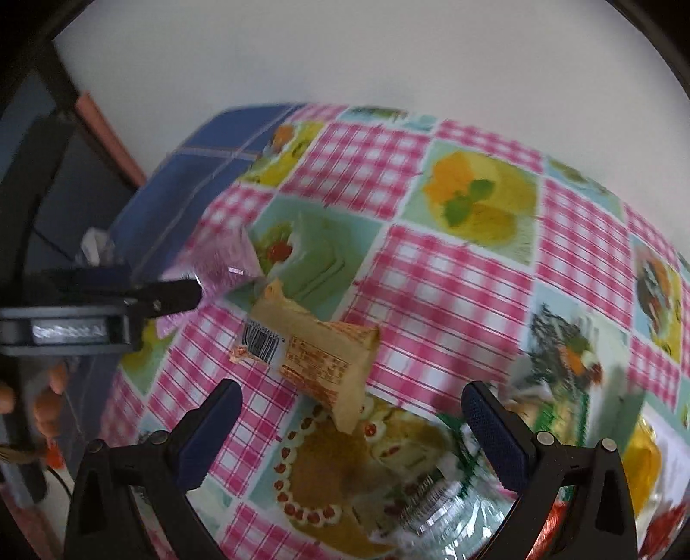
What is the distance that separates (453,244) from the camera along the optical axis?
7.61 inches

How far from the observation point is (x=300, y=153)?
0.266 meters

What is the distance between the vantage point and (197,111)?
42.1cm

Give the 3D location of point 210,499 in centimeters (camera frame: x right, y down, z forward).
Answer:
(-10.9, 15.4, 14.3)

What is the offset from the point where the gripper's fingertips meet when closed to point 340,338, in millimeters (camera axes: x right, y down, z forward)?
(-6, -18, 7)

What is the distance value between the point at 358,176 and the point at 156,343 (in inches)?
9.95

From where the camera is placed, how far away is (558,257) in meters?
0.171

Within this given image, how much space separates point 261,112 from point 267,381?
42.9cm

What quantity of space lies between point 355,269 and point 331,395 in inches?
3.95

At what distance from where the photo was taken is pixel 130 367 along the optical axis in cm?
19.7

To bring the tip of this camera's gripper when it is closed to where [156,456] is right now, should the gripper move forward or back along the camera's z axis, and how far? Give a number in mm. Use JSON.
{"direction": "back", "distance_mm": 78}

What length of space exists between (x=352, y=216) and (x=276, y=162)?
137 mm

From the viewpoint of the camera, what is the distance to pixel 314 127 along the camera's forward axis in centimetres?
27.5

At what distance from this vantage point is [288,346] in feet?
0.465

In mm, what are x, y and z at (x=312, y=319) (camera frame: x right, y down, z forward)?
(-21, 9, 145)

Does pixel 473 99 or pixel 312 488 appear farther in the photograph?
pixel 473 99

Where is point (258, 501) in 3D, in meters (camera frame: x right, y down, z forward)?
(-0.065, 0.141, 0.141)

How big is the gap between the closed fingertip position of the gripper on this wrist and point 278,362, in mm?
43

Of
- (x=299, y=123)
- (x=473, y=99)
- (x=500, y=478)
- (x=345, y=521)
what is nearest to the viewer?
(x=500, y=478)

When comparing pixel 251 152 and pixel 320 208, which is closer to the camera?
pixel 320 208

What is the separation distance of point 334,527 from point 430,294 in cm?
17.8

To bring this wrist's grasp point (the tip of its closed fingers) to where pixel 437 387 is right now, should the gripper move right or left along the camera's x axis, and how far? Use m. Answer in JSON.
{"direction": "right", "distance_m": 0.055}

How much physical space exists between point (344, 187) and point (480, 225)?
127mm

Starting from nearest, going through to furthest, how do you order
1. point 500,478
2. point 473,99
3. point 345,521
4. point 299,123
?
point 500,478 → point 345,521 → point 473,99 → point 299,123

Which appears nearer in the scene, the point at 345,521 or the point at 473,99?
the point at 345,521

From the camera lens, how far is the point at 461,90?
207 millimetres

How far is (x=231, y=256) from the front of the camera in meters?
0.188
